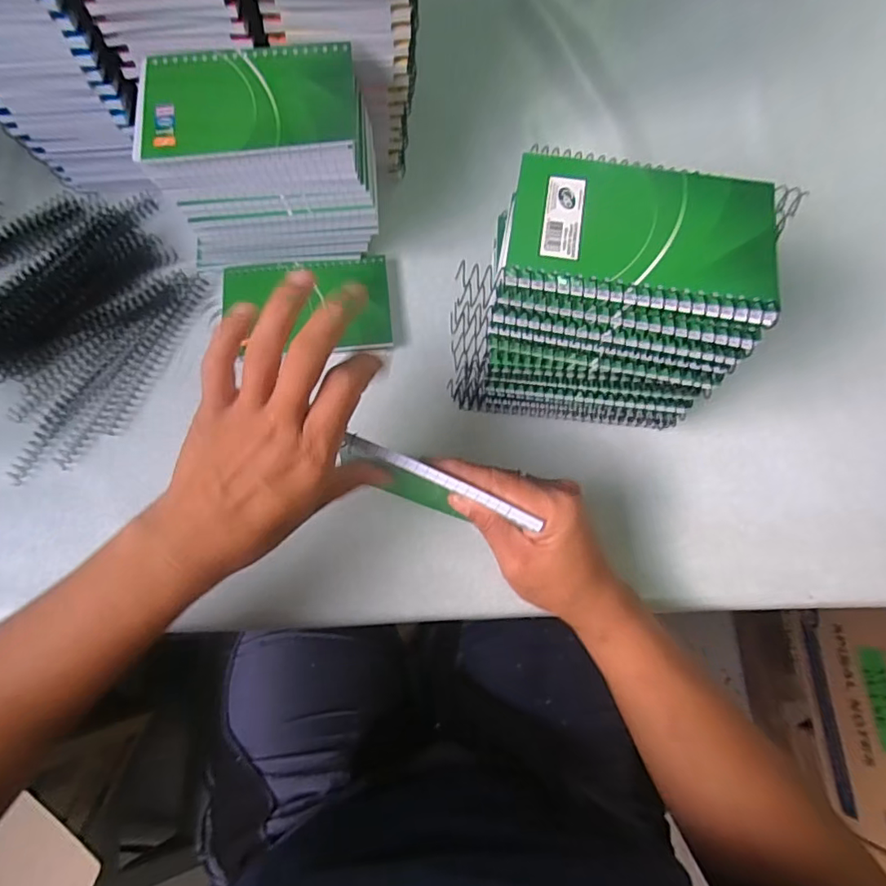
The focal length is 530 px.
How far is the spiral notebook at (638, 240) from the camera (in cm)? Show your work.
Opposite edges: (505, 215), (777, 259)
Physical size ≈ 14.0 cm
Size in the image = √((777 − 505)² + (259 − 215)²) = 276 px
Distance from the camera = focal length × physical size ÷ size in the image = 530 × 14.0 ÷ 276 = 26.9 cm
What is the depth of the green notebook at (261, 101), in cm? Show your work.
Opposite edges: (140, 108), (360, 93)
Physical size ≈ 13.6 cm
Size in the image = √((360 − 140)² + (108 − 93)²) = 221 px
Distance from the camera = focal length × physical size ÷ size in the image = 530 × 13.6 ÷ 221 = 32.6 cm
